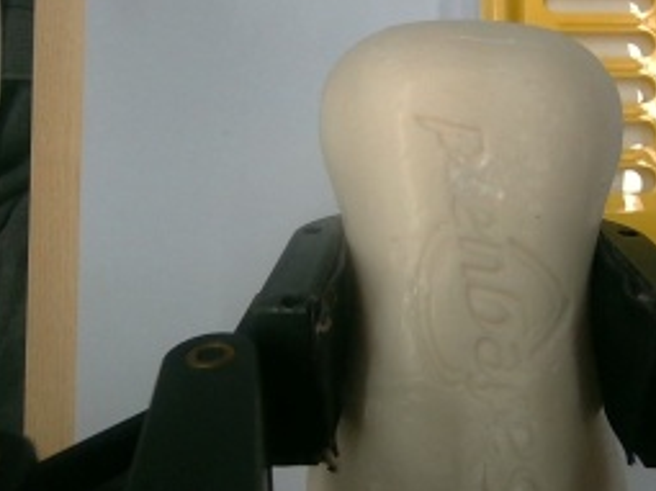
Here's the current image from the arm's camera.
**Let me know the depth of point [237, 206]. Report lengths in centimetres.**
23.0 cm

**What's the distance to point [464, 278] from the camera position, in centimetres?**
6.8 cm

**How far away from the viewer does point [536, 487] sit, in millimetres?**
65 mm

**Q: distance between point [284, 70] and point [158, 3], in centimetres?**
5.8 cm

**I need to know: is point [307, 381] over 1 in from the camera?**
yep

